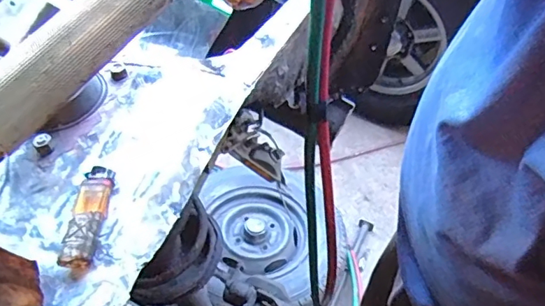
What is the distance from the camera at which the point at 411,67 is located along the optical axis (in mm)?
1960

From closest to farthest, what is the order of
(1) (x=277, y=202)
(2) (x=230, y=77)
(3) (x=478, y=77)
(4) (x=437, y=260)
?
1. (3) (x=478, y=77)
2. (4) (x=437, y=260)
3. (2) (x=230, y=77)
4. (1) (x=277, y=202)

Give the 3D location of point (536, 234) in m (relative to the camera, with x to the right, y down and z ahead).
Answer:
(0.155, 0.048, 0.285)

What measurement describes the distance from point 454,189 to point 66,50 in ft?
0.828

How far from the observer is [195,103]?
1.400 feet

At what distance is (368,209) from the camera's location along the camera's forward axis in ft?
5.616

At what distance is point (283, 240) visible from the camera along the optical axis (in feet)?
4.693

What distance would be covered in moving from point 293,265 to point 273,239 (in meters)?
0.109

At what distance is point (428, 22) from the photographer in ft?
5.959

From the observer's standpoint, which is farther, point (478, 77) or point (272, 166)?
point (272, 166)

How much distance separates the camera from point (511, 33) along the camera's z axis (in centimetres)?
28.7

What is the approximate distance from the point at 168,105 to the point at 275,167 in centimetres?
73.1

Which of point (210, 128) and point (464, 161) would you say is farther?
point (210, 128)

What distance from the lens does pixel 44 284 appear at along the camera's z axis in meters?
0.343

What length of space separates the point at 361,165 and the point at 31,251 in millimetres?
1612

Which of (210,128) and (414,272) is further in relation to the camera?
(414,272)

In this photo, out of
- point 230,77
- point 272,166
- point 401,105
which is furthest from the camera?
point 401,105

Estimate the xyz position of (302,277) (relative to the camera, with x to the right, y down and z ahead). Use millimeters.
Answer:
(81, 332, 1294)

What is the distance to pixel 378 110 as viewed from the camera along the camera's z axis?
6.826ft

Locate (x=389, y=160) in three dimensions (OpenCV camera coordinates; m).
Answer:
(0.457, 0.029, 1.897)

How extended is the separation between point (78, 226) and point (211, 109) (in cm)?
14.4

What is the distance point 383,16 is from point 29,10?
1.762ft

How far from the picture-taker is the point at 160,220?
36.5cm
